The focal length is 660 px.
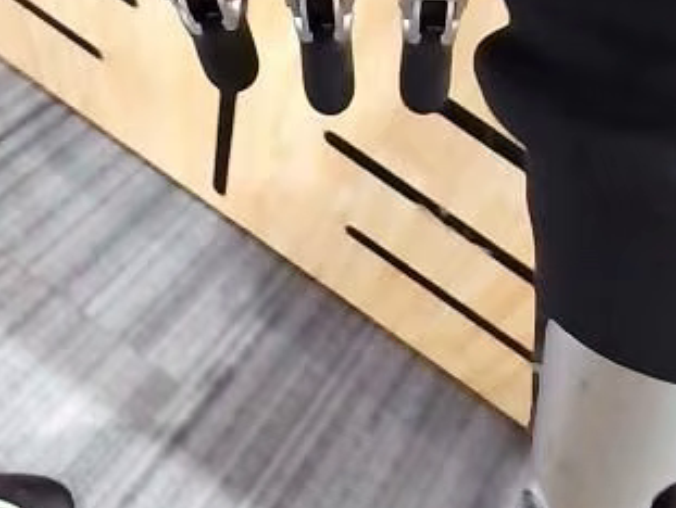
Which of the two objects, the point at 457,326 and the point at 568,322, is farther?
the point at 457,326

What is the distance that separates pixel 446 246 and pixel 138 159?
0.430m

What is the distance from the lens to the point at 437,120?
398 millimetres

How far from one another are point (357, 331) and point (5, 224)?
0.381 metres

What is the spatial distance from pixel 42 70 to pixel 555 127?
0.696m

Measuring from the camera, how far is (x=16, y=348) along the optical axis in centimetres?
65.8

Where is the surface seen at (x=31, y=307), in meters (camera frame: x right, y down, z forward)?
(-0.301, 0.053, 0.678)

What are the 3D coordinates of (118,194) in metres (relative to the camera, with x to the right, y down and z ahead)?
(-0.239, -0.065, 0.748)

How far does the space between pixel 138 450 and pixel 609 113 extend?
25.35 inches

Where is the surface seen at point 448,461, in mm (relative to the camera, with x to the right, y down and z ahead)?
(118, 219, 683)

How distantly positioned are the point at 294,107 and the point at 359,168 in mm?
64

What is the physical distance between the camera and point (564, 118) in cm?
6.8

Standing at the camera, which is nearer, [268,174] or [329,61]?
[329,61]

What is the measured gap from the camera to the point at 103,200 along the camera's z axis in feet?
2.433

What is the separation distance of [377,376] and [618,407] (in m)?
0.632

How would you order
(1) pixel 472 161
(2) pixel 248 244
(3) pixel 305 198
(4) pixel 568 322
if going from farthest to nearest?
(2) pixel 248 244
(3) pixel 305 198
(1) pixel 472 161
(4) pixel 568 322

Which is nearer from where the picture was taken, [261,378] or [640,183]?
[640,183]

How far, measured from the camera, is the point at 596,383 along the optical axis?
87mm

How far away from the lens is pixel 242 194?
2.038ft

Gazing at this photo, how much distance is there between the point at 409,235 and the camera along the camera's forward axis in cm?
51.0

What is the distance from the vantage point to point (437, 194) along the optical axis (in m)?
0.450

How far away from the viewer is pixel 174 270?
722 millimetres

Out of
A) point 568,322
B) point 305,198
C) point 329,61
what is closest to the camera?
point 568,322
